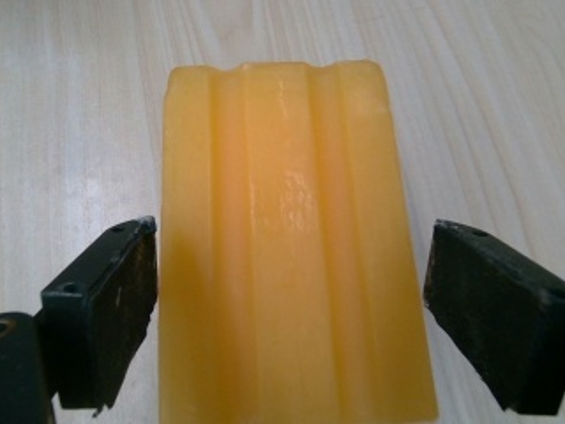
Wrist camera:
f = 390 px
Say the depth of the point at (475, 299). 0.08 m
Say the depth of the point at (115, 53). 0.22 m
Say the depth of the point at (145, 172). 0.20 m
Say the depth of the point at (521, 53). 0.24 m
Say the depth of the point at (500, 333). 0.08 m
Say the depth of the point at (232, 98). 0.12 m
